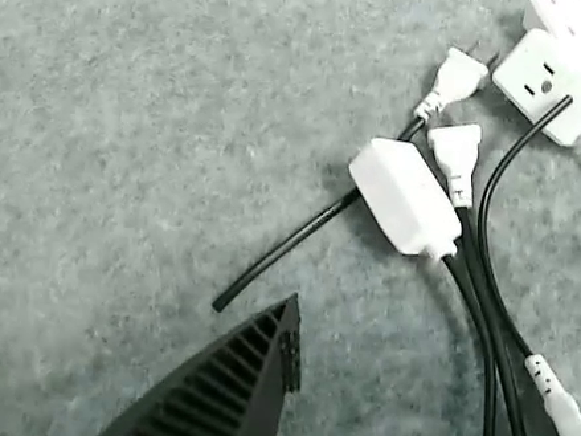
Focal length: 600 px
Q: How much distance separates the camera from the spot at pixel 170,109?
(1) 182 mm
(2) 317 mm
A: (2) 317 mm
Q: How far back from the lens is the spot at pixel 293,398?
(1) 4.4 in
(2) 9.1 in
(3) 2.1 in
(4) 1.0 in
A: (2) 9.1 in
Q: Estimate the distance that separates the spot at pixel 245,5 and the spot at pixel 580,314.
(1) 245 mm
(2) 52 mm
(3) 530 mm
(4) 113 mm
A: (1) 245 mm
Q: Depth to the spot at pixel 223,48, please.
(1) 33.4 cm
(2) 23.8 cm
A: (1) 33.4 cm
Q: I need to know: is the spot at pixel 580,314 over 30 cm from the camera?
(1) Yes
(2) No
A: (2) No
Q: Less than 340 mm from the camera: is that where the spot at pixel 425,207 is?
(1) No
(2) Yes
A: (2) Yes
